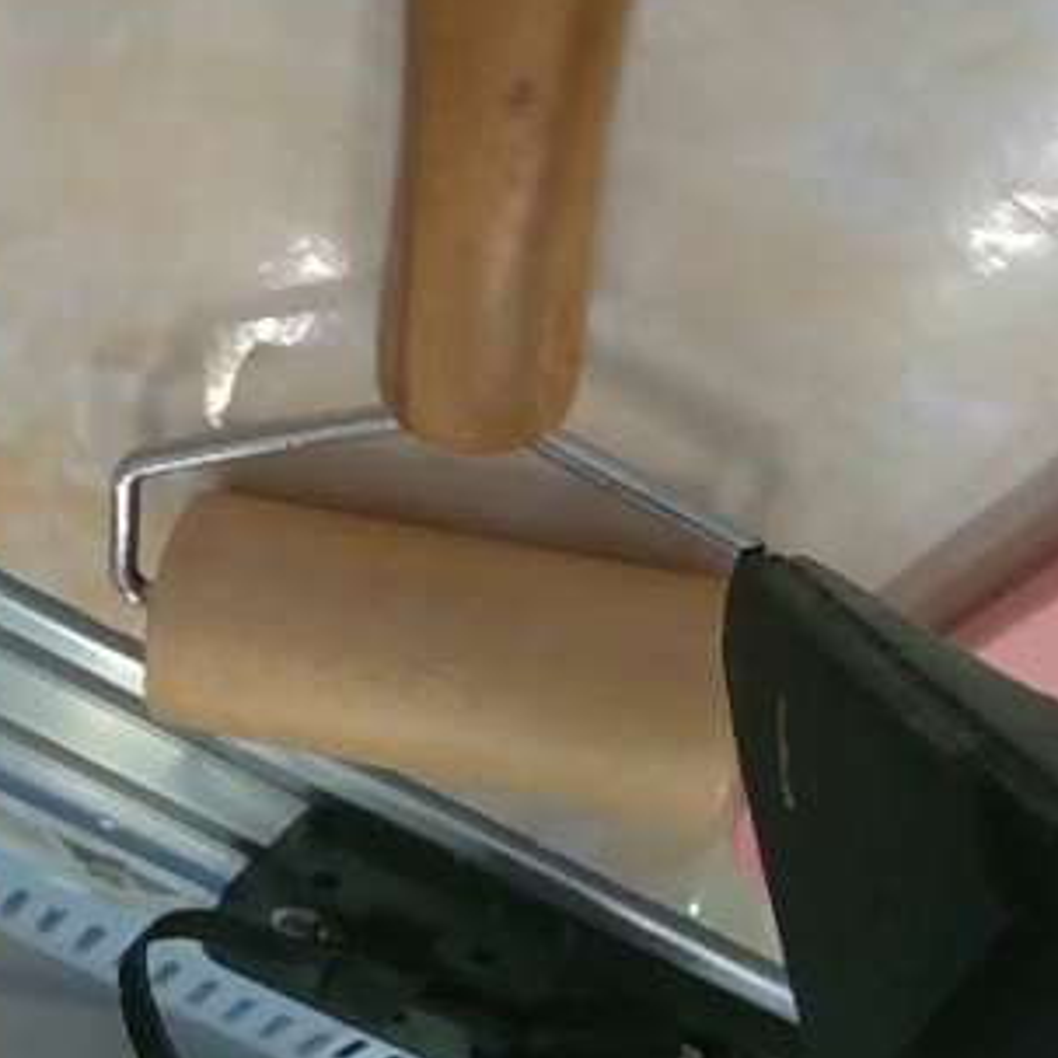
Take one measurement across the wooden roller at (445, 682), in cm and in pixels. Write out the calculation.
Actual span ≈ 3.9 cm
Edge pixels: (428, 781), (471, 540)
Apparent span = √((471 - 428)² + (781 - 540)²) = 245 px
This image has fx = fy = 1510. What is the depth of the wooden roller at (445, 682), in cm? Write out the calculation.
Depth = focal length · actual span / apparent span = 1510 · 3.9 / 245 = 24.0 cm
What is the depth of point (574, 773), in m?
0.235
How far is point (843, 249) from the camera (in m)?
0.205
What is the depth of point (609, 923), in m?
0.332
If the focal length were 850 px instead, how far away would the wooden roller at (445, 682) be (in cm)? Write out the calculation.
Depth = focal length · actual span / apparent span = 850 · 3.9 / 245 = 13.5 cm
